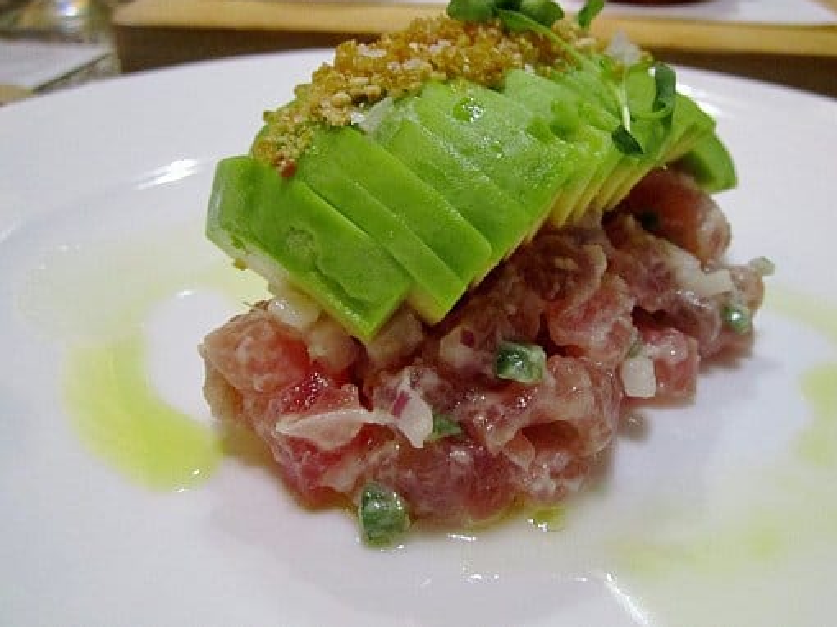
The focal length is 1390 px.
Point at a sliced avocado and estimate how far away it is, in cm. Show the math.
Position in the image: (304, 243)
Opposite edges: (214, 181), (394, 309)
Size in pixels = √((394 - 214)² + (309 - 181)²) = 221 px
Physical size ≈ 3.5 cm
Depth = focal length · physical size / size in pixels = 1390 · 3.5 / 221 = 22.0 cm
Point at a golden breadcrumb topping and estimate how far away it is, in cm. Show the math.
Position in the image: (404, 76)
Opposite edges: (256, 138), (571, 23)
Size in pixels = √((571 - 256)² + (138 - 23)²) = 335 px
Physical size ≈ 5.6 cm
Depth = focal length · physical size / size in pixels = 1390 · 5.6 / 335 = 23.2 cm
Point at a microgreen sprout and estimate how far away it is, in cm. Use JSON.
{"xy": [542, 22], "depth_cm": 24.7}
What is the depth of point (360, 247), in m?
0.215
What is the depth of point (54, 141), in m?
0.295
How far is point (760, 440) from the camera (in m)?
0.236
